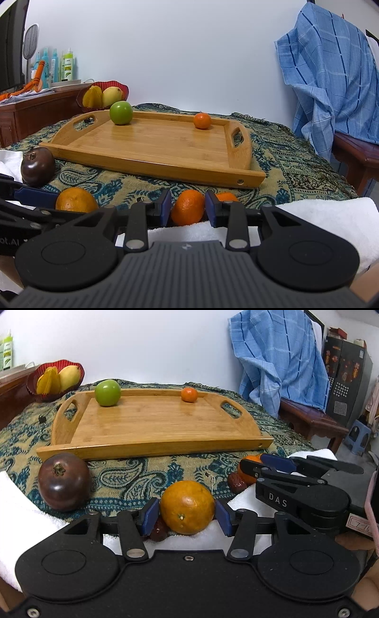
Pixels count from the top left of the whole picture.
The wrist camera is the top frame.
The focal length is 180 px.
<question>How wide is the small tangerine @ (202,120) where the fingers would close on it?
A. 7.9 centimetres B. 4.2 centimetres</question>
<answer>B</answer>
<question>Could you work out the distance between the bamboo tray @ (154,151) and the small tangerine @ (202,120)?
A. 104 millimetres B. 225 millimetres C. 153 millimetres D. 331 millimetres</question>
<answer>C</answer>
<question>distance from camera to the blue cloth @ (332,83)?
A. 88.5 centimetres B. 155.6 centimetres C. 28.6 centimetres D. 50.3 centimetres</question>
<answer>D</answer>
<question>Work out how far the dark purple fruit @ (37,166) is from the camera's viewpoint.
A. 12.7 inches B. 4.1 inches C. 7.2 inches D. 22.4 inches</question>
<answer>C</answer>
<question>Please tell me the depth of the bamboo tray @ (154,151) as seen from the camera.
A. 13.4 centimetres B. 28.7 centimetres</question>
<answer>B</answer>
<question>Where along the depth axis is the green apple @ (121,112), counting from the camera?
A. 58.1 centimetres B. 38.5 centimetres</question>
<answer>B</answer>
